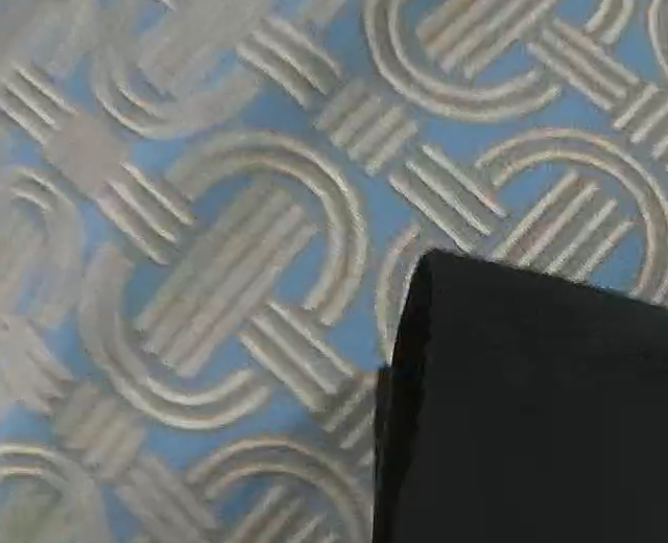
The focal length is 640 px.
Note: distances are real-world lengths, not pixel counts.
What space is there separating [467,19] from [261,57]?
0.061 m

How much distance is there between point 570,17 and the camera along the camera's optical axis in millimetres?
179

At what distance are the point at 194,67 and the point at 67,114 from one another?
0.044m

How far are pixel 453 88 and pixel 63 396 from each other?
147 mm

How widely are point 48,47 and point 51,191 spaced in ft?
0.170

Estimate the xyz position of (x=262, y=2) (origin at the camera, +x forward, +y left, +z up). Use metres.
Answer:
(0.188, 0.024, 0.084)

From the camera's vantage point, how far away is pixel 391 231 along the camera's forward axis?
0.181 m

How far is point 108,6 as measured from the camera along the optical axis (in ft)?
0.636

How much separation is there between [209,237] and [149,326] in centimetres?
3.1

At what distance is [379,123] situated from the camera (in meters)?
0.183

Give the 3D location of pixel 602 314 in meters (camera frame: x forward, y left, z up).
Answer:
(0.163, -0.072, -0.010)

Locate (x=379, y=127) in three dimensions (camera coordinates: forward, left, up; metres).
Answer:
(0.183, -0.012, 0.042)

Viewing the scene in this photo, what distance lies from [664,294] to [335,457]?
108 millimetres

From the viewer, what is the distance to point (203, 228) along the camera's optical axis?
0.185m

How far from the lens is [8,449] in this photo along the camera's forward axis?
186 millimetres

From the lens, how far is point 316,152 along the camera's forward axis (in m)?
0.184

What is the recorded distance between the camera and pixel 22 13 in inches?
7.81

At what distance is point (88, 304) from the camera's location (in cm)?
18.6
